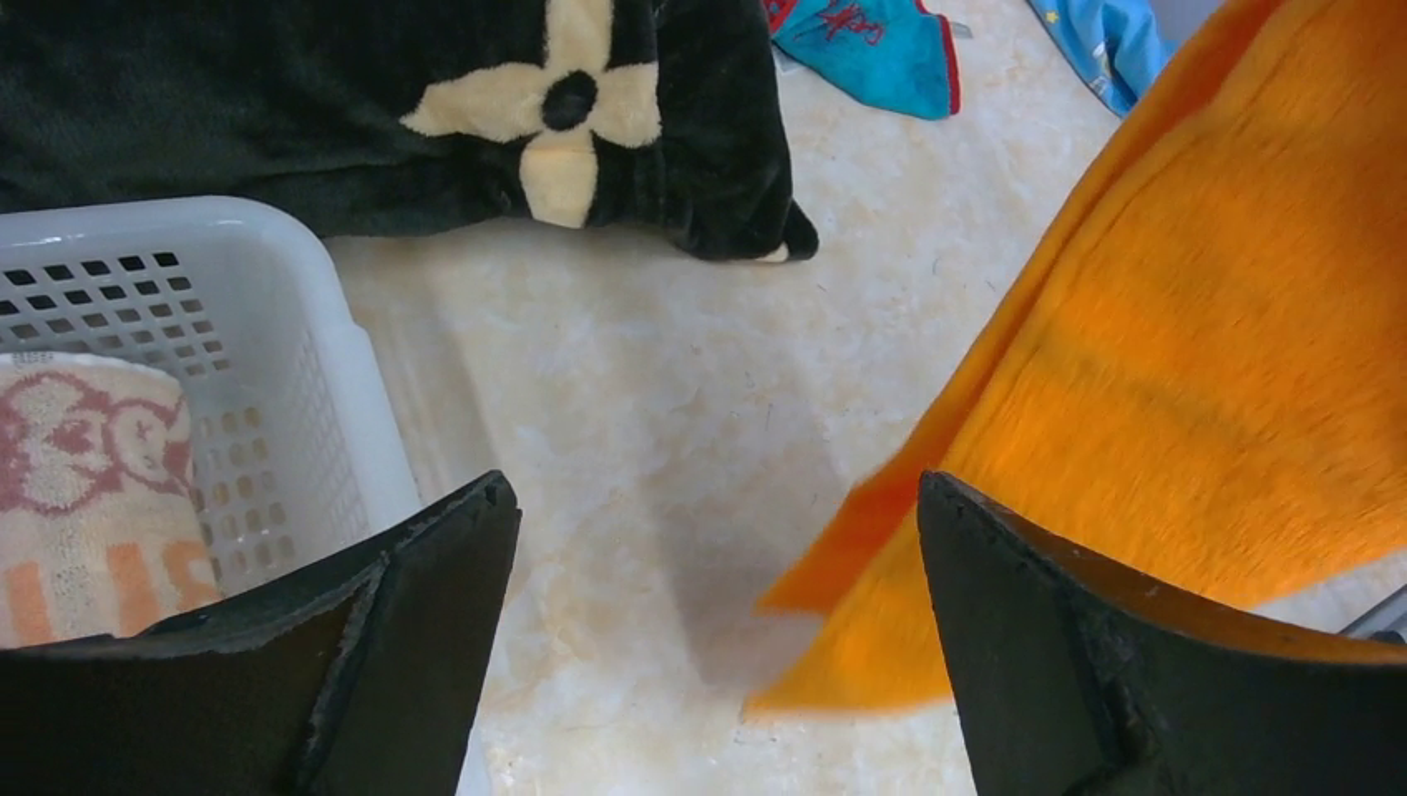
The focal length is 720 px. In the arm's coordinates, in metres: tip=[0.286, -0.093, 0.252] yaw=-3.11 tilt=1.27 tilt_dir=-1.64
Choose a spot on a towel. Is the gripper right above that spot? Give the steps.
Towel: pixel (105, 556)
Spot straight below the gripper: (570, 608)
Offset right in the picture ≈ -0.167 m
Offset up in the picture ≈ 0.003 m
Picture right, in the arm's axes = (cos(yaw), sin(yaw)) = (cos(-3.11), sin(-3.11)) = (-1.000, -0.032)
Picture up, in the arm's axes = (-sin(yaw), cos(yaw)) = (0.032, -1.000)
Move = offset right · picture right + offset up · picture up = -0.167 · (-1.000, -0.032) + 0.003 · (0.032, -1.000) = (0.167, 0.002) m
New position = tip + move = (0.286, -0.093) + (0.167, 0.002) = (0.453, -0.091) m
Distance to move = √(0.167² + 0.002²) = 0.167 m
Lined up (within 0.02 m)? 0.167 ≥ 0.02, so no
